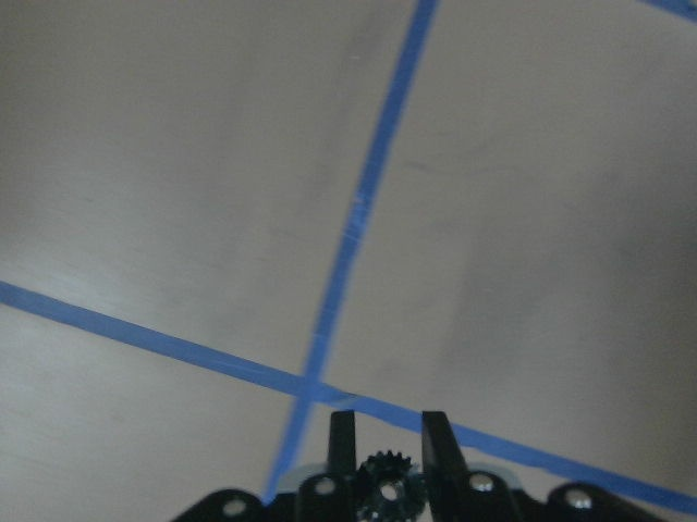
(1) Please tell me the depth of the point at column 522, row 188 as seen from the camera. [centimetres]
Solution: 24.7 centimetres
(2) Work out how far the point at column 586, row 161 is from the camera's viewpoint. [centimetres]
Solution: 24.9 centimetres
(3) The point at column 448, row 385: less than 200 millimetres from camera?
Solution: No
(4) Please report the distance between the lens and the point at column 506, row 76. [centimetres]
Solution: 24.4 centimetres
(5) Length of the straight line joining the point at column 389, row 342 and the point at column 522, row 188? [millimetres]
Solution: 100 millimetres
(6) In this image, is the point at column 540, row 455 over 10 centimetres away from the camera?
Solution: Yes
